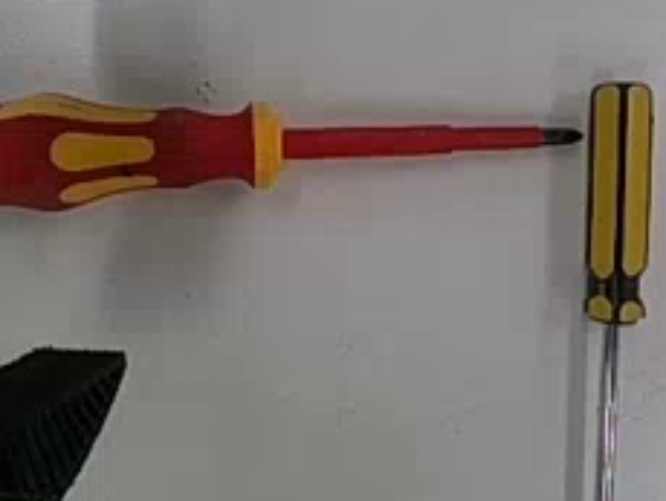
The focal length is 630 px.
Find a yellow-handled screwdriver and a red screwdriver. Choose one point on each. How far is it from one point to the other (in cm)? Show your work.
Yellow-handled screwdriver: pixel (621, 105), depth ≈ 19.9 cm
Red screwdriver: pixel (44, 152), depth ≈ 16.4 cm
Difference across the image ≈ 16.6 cm
Depth difference = 19.9 - 16.4 = 3.5 cm
Distance = √(difference across the image² + depth difference²) = √(16.6² + 3.5²) = 17.0 cm
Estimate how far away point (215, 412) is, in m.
0.200
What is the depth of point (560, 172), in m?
0.215
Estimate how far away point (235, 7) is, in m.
0.201
